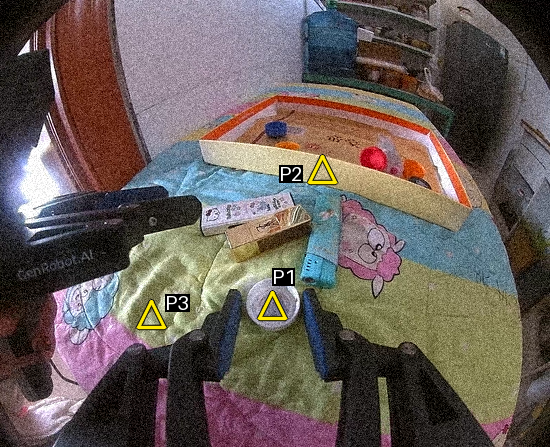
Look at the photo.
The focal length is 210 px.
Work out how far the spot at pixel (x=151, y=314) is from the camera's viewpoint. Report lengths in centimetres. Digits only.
12.3

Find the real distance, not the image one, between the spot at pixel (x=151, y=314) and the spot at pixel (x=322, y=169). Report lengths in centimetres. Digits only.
18.4

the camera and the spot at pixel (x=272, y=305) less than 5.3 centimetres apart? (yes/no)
no

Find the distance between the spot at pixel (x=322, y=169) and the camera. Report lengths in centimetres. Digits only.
18.2

